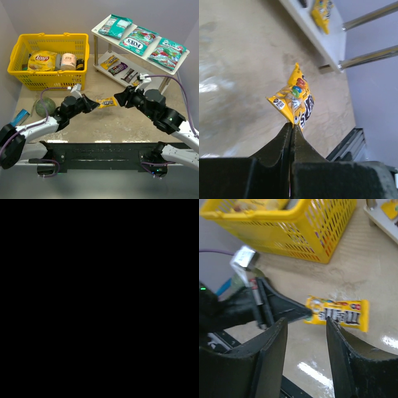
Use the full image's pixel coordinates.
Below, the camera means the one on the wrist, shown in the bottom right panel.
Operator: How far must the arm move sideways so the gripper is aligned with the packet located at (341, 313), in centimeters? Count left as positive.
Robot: -6.5
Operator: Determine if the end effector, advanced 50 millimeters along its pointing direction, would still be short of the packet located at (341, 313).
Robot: yes
